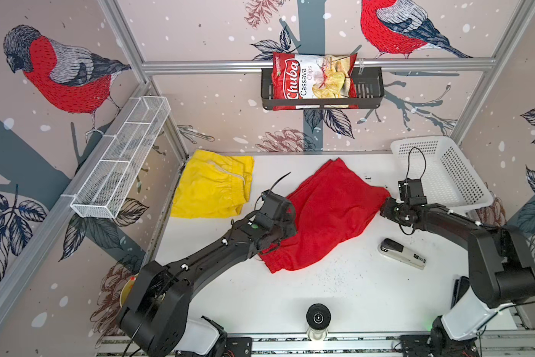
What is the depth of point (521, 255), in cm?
49.0
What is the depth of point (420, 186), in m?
0.780
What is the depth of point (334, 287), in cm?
85.9
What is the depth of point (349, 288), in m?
0.859
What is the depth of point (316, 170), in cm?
117.6
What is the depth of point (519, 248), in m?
0.493
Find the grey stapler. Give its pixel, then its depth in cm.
(388, 247), 89.7 cm
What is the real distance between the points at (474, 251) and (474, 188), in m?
0.623
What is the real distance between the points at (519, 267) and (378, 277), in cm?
45.3
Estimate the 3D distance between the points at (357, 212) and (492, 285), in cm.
52.0
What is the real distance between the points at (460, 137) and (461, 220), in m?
0.754
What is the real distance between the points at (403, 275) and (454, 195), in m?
0.413
